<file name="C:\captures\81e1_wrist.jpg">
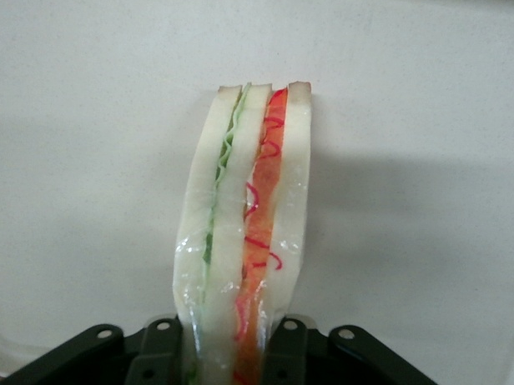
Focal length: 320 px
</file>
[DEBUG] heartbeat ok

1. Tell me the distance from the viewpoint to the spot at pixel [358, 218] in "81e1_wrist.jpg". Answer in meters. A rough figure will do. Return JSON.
{"answer_m": 0.19}
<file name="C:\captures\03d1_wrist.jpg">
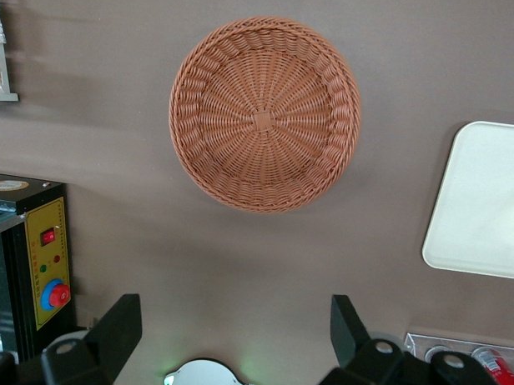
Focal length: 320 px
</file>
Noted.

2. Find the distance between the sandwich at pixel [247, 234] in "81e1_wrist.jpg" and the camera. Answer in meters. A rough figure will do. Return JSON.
{"answer_m": 0.12}
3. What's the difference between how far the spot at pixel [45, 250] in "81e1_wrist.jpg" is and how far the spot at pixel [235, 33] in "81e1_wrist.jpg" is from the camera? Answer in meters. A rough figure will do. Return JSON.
{"answer_m": 0.04}
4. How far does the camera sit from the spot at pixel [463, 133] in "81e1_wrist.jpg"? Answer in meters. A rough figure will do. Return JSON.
{"answer_m": 0.17}
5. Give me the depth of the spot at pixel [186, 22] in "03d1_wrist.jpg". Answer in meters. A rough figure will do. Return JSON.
{"answer_m": 0.52}
